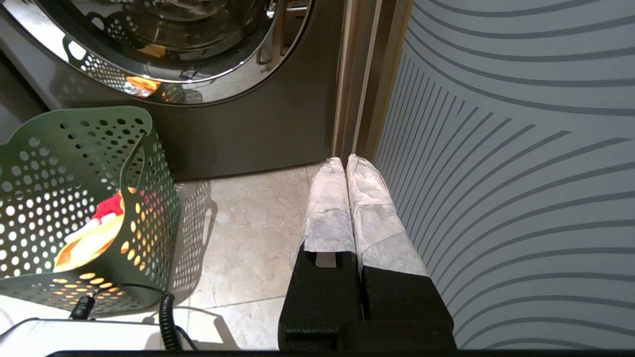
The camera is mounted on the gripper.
### Depth reading at point (264, 59)?
A) 69.2 cm B) 34.9 cm
A

### Identify the one closer to the camera: point (230, 321) or point (76, 21).
A) point (76, 21) B) point (230, 321)
A

### I'm wondering how far point (76, 21) is from point (264, 59).
A) 59.9 cm B) 34.6 cm
B

